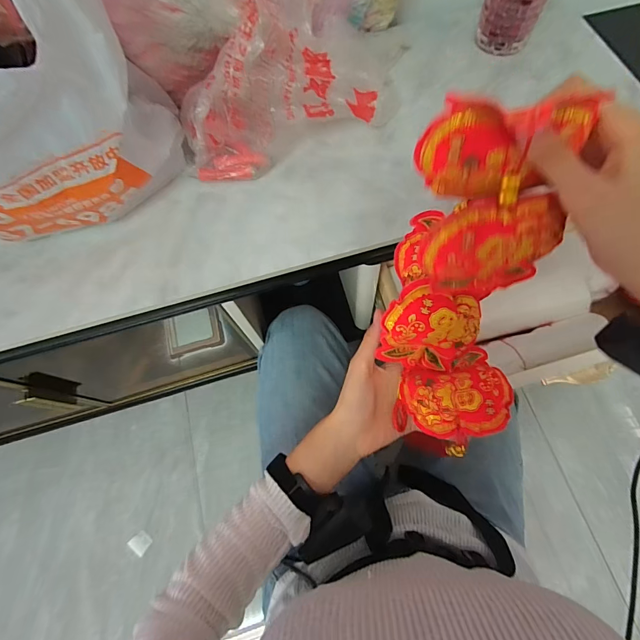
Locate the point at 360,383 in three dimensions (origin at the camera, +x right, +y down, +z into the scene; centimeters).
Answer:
(3.9, 5.9, 34.5)

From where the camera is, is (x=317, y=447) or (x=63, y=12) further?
(x=317, y=447)

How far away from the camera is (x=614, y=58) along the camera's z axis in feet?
1.521

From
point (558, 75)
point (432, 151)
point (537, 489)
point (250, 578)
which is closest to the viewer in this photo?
point (432, 151)

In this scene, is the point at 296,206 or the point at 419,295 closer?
the point at 419,295

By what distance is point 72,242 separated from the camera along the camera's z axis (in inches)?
16.31

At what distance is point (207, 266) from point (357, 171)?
20.9 cm

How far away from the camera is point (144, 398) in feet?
2.457

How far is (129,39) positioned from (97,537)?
89.2 cm

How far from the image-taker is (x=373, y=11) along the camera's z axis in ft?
1.559

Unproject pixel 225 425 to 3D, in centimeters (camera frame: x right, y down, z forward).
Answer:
(-21.5, 24.3, 87.4)

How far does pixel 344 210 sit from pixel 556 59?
37.8 cm

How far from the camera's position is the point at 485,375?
1.106 ft

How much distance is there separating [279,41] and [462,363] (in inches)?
14.19

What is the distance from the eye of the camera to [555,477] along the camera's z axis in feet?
2.566

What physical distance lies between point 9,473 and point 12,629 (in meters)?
0.294

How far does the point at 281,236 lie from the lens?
411 mm

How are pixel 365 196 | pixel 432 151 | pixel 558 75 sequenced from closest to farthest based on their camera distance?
1. pixel 432 151
2. pixel 365 196
3. pixel 558 75

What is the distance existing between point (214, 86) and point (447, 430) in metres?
0.399

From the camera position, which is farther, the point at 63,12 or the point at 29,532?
the point at 29,532

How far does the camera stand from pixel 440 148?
0.213m

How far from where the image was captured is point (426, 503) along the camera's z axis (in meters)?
0.436

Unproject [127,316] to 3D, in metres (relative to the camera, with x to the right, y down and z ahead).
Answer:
(-0.201, -0.004, 0.398)
